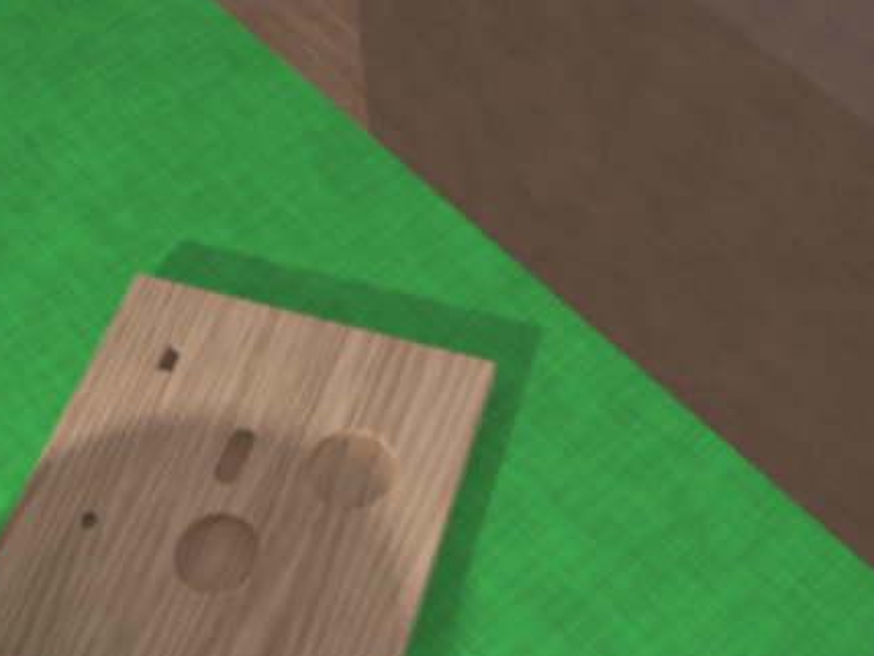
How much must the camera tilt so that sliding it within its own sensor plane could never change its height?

About 33 deg.

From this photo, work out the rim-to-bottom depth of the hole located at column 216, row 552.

About 0.4 inches.

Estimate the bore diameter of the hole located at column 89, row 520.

About 0.3 inches.

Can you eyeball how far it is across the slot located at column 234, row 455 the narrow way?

About 0.5 inches.

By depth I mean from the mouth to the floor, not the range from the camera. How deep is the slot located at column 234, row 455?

About 0.3 inches.

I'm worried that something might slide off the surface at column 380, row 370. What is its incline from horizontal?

About 0 deg.

